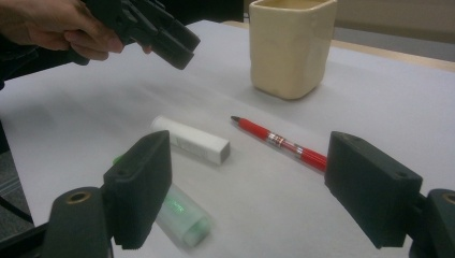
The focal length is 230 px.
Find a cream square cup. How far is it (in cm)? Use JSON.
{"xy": [291, 24], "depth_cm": 24.4}
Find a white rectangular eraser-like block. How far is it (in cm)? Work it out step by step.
Location: (200, 142)
Endpoints: (185, 150), (194, 128)
Size in the image = √((194 - 185)² + (150 - 128)²) = 24 px
Actual size ≈ 2.5 cm
Depth = focal length × actual size / size in the image = 230 × 2.5 / 24 = 24.0 cm
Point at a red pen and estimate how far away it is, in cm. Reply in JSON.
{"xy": [308, 156], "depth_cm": 21.9}
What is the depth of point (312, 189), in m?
0.20
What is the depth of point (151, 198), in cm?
7.6
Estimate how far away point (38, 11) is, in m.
0.24
